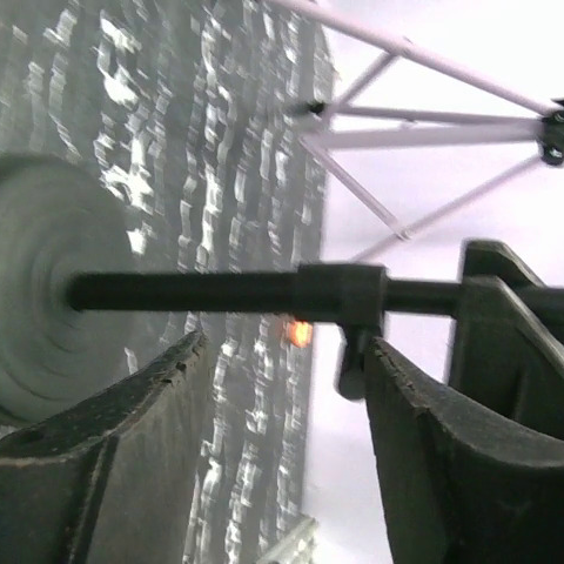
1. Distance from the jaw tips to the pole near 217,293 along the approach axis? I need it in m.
0.035 metres
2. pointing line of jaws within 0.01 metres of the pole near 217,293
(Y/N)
N
